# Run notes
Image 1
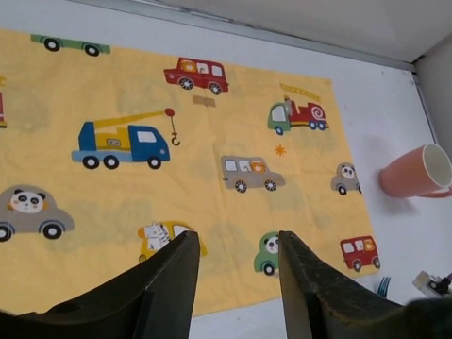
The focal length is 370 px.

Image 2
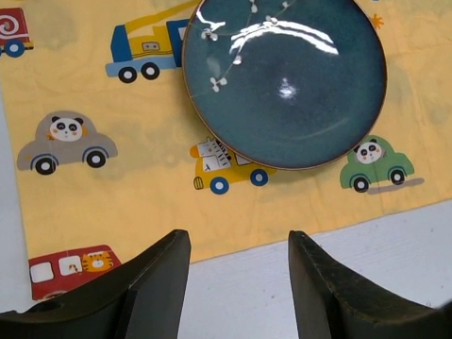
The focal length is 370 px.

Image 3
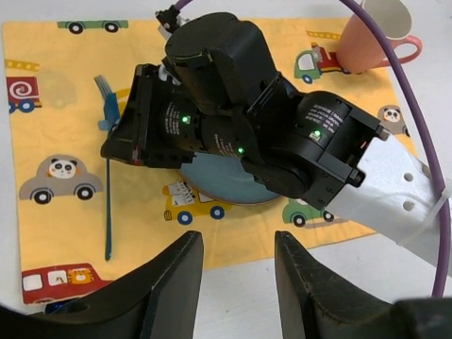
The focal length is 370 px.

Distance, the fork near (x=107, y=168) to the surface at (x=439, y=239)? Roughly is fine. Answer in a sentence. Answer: The vector from the fork near (x=107, y=168) to the surface at (x=439, y=239) has a length of 0.38 metres.
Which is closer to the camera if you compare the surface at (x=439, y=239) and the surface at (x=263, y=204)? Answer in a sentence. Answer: Checking the surface at (x=439, y=239) against the surface at (x=263, y=204), the one with less depth is the surface at (x=439, y=239).
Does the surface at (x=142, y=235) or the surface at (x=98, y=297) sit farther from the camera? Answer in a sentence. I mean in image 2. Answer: Of the surface at (x=142, y=235) and the surface at (x=98, y=297), the one with the larger depth is the surface at (x=142, y=235).
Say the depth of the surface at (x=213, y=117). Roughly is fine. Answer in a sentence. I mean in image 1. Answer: The camera is separated from the surface at (x=213, y=117) by 0.55 metres.
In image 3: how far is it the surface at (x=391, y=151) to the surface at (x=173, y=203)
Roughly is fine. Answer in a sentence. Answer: The real-world distance between the surface at (x=391, y=151) and the surface at (x=173, y=203) is approximately 0.29 metres.
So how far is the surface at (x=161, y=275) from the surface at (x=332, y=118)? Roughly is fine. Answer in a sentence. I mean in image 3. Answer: The real-world distance between the surface at (x=161, y=275) and the surface at (x=332, y=118) is approximately 0.20 metres.
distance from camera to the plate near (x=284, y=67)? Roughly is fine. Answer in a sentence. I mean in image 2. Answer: Relative to the camera, the plate near (x=284, y=67) sits at a depth of 0.40 metres.
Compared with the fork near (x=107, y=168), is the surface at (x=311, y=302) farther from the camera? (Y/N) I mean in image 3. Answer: N.
